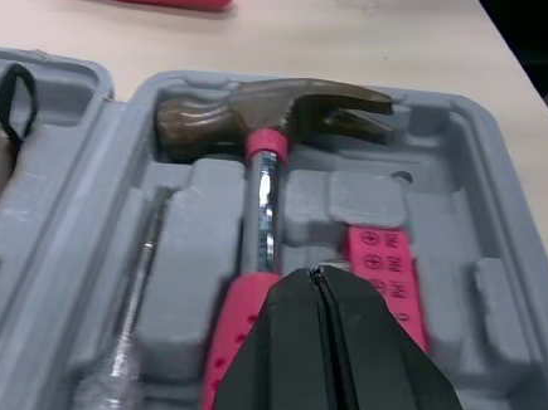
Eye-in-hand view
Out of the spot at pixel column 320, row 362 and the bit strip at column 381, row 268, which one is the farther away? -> The bit strip at column 381, row 268.
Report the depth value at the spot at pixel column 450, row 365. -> 112mm.
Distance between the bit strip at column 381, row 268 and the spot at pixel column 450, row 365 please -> 28mm.
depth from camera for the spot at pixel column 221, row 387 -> 64mm.
